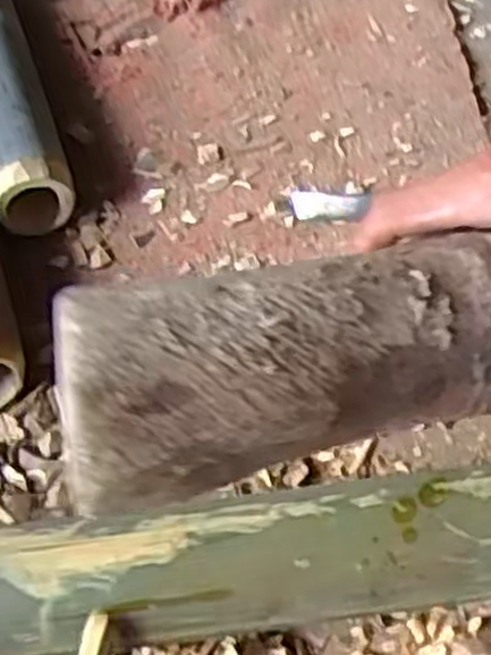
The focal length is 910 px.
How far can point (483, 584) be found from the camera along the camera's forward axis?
415 millimetres

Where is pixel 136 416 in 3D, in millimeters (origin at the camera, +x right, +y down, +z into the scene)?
(-30, 24, 259)

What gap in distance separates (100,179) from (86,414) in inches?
17.57

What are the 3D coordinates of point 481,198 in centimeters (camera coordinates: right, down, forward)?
(8.0, -4.4, 29.8)

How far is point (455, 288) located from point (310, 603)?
19.2 centimetres

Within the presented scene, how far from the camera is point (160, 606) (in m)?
0.422

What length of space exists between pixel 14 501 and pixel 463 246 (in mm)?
320

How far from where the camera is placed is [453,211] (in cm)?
30.5

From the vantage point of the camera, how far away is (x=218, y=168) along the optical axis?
2.188ft

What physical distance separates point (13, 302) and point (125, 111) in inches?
8.91

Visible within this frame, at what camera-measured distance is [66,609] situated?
42.4 cm

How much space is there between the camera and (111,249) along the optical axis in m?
0.630

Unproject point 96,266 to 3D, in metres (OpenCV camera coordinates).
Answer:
(-0.099, -0.042, 0.622)

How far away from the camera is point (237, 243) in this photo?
2.023 feet

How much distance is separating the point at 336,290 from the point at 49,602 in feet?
0.744

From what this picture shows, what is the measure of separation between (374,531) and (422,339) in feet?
0.532

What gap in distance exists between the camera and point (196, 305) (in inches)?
10.61

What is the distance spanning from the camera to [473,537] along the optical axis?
41.1 centimetres
